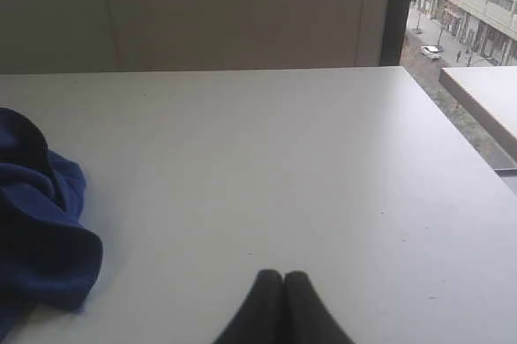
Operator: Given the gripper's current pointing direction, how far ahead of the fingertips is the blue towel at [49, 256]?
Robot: 19.3 cm more.
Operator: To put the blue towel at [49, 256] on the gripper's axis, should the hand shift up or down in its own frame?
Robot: It's down in the gripper's frame.
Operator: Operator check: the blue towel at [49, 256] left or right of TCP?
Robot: Left, no doubt.
